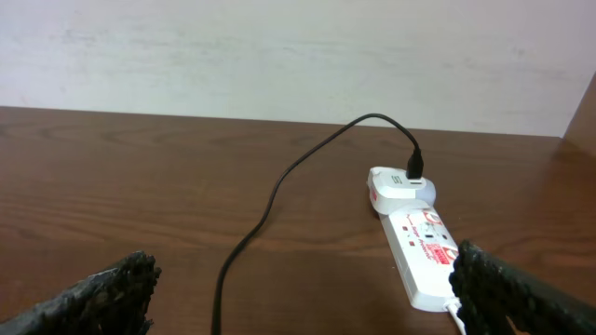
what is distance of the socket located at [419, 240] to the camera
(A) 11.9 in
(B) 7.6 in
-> A
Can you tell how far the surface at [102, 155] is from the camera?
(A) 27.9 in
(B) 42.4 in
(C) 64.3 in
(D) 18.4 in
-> D
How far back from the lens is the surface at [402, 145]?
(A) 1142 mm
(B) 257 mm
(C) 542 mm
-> C
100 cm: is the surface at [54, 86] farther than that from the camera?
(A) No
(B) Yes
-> A
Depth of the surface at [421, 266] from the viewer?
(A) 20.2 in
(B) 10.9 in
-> B
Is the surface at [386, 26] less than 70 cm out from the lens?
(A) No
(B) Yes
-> B
